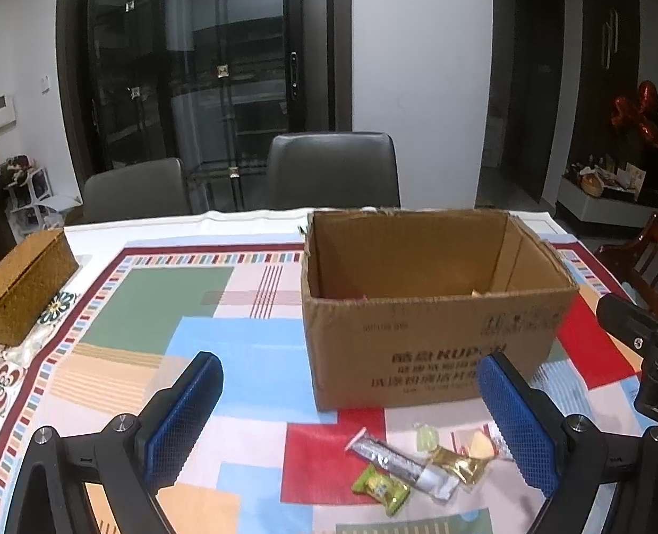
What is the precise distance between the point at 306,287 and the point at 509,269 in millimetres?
252

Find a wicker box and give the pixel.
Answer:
[23,288]

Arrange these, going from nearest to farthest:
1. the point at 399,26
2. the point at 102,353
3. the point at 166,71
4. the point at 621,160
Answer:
the point at 102,353
the point at 399,26
the point at 166,71
the point at 621,160

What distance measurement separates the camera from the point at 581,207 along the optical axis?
5.783ft

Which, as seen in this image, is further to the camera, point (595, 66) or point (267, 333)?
point (595, 66)

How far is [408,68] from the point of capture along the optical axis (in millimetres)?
1118

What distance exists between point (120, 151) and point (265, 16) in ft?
3.58

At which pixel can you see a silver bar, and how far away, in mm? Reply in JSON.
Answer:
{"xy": [400, 463], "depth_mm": 242}

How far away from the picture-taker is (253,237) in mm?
617

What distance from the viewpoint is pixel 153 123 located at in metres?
1.41

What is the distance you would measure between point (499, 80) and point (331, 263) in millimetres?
3538

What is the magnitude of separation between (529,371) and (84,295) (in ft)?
2.25

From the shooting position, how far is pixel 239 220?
0.68 meters

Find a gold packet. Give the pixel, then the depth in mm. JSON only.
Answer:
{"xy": [461, 464], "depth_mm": 238}

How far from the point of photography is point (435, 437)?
266mm

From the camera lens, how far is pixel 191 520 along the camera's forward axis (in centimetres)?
20.6

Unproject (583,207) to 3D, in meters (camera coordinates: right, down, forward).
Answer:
(1.762, -0.417, 1.743)

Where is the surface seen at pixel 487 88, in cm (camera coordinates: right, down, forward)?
(66.7, -76.5, 112.6)

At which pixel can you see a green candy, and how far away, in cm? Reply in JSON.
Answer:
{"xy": [381, 483], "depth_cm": 23.0}

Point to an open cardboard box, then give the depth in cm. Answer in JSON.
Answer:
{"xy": [434, 323], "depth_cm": 22.8}

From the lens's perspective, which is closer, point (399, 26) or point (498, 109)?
point (399, 26)

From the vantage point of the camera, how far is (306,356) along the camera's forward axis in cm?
36.9
